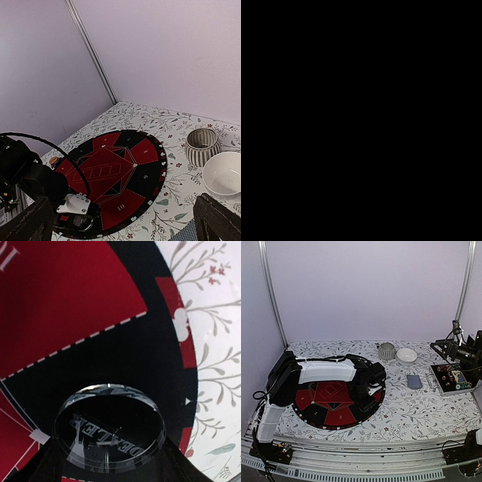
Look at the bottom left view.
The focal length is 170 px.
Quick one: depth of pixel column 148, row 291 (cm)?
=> 7.0
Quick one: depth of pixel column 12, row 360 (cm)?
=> 7.9
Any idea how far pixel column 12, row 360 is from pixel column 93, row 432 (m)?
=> 0.057
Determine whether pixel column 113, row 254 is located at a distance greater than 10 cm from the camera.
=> nope
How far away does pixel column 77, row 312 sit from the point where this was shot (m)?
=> 0.072
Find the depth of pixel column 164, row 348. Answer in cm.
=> 7.9
